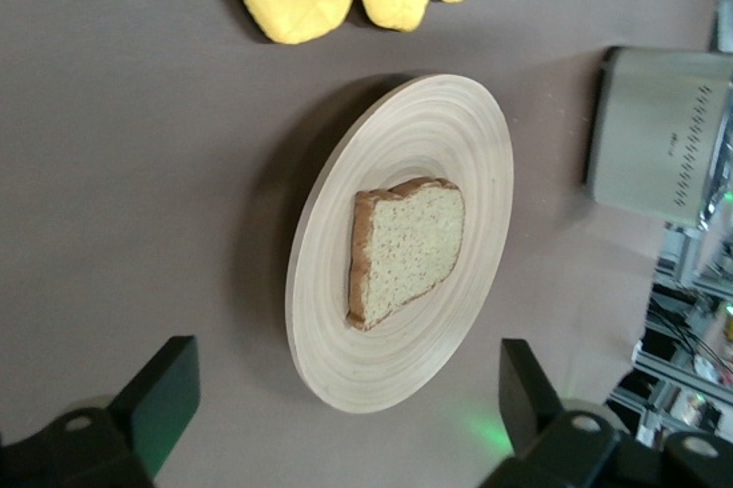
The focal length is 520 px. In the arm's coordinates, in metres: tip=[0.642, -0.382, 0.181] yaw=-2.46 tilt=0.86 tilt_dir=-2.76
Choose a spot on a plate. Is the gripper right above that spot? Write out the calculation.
Plate: at (437, 127)
Where the gripper would land: (110, 220)
Error right in the image ≈ 0.269 m
Error up in the image ≈ 0.008 m
Image right, in the arm's axes = (cos(yaw), sin(yaw)) = (cos(-2.46), sin(-2.46)) = (-0.777, -0.630)
Image up, in the arm's axes = (-sin(yaw), cos(yaw)) = (0.630, -0.777)
Move = error right × image right + error up × image up = 0.269 × (-0.777, -0.630) + 0.008 × (0.630, -0.777) = (-0.204, -0.176) m
Target = tip + move = (0.642, -0.382) + (-0.204, -0.176) = (0.438, -0.558) m
Length of the move = √((-0.204)² + (-0.176)²) = 0.269 m
Lined up (within 0.02 m)? 0.269 ≥ 0.02, so no
